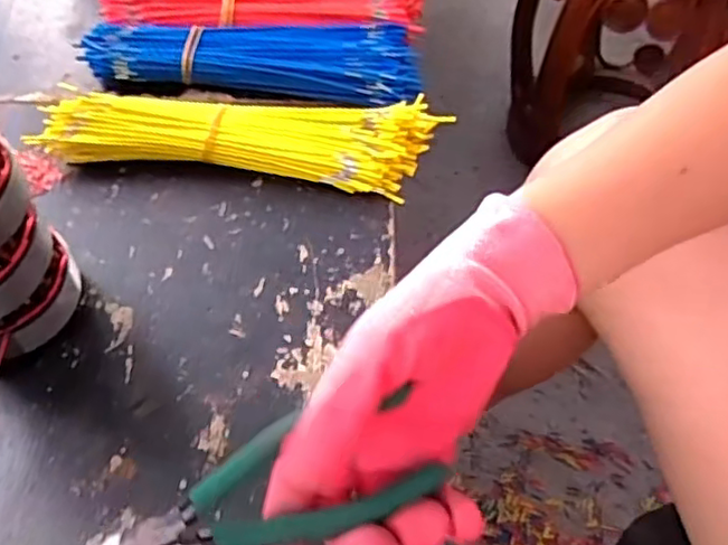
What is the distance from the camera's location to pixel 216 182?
484 millimetres

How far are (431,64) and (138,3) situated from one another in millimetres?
934

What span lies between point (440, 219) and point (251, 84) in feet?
2.263

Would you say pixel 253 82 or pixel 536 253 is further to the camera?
pixel 253 82

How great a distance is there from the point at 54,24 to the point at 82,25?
26 millimetres

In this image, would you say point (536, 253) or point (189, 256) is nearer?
point (536, 253)

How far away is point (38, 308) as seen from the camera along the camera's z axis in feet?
1.260

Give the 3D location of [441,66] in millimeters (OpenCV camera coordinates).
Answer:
(139, -390, 1417)

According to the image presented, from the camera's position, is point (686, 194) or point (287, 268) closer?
point (686, 194)

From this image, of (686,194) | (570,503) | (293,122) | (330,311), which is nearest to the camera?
(686,194)

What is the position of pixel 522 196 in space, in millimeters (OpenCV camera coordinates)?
(66, -32, 318)

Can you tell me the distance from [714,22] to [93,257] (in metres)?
0.896

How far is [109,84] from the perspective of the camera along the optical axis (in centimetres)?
53.6

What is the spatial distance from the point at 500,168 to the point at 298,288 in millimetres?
905

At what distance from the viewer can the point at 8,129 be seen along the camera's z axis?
0.509 metres

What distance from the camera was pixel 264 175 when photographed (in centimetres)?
48.4

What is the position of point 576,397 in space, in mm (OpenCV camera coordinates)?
(286, 174, 1014)

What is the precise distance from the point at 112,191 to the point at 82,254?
56 mm

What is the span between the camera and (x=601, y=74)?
1.373 m

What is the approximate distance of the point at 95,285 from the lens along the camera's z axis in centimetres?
43.2

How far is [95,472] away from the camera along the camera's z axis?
14.08 inches

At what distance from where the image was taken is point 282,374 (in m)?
0.393

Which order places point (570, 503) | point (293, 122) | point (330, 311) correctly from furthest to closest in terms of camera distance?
point (570, 503) → point (293, 122) → point (330, 311)
